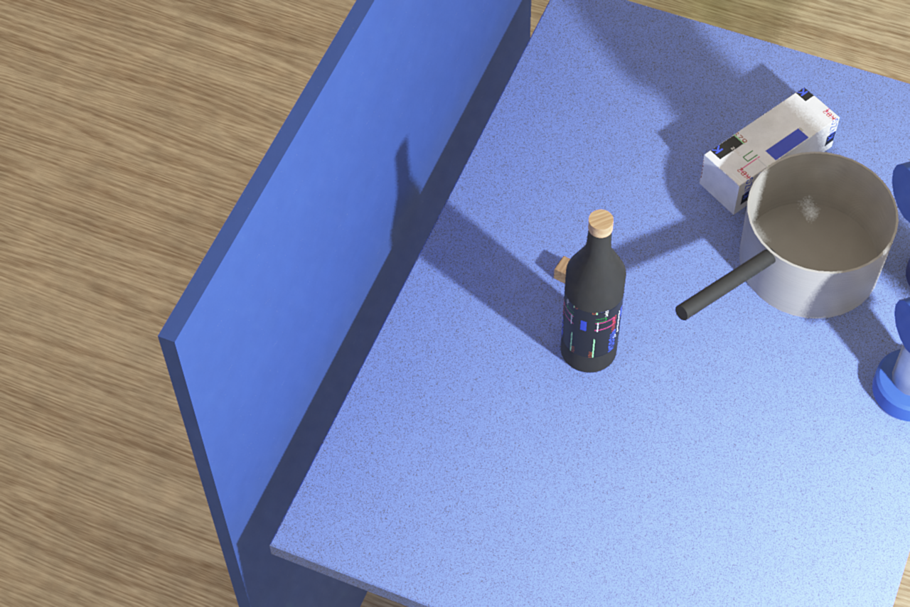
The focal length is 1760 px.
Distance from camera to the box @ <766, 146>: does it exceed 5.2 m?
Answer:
No
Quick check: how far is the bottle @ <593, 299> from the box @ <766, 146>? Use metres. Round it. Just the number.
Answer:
0.4
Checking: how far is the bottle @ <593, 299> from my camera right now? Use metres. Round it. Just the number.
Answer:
2.2
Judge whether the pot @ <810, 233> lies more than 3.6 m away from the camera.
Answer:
No
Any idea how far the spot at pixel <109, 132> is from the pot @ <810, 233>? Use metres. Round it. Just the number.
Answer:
1.7
